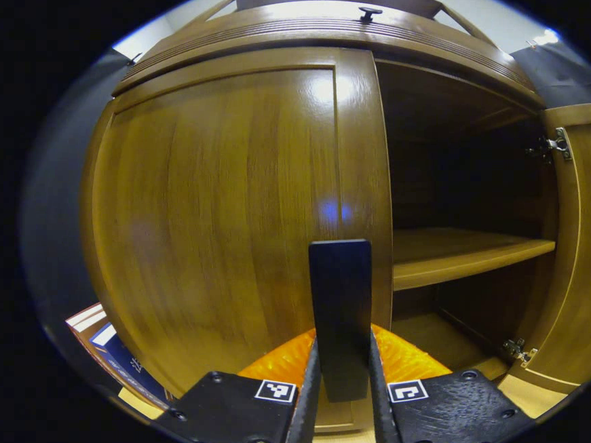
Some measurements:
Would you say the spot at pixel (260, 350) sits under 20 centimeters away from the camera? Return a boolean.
true
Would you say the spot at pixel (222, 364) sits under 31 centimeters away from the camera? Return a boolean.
true
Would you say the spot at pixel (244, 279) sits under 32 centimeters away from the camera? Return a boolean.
true
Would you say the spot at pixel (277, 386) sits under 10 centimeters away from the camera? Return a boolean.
true
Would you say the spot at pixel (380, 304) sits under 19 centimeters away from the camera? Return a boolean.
true
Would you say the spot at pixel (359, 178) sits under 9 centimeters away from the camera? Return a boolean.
false
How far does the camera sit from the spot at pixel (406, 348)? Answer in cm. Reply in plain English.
The z-distance from the camera to the spot at pixel (406, 348) is 8.1 centimeters.
